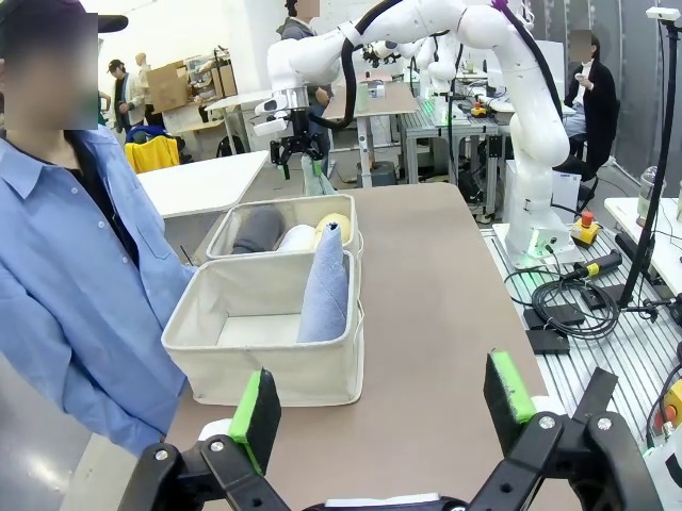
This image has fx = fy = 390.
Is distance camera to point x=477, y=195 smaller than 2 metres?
nope
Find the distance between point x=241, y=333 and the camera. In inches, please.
Somewhere near 27.6 inches.
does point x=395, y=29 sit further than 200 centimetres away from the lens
nope
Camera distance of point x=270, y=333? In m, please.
Depth: 0.697 metres.
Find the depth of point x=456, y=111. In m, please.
Close to 2.626 metres.
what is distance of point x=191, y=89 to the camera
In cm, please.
Roughly 376.8 centimetres from the viewpoint.
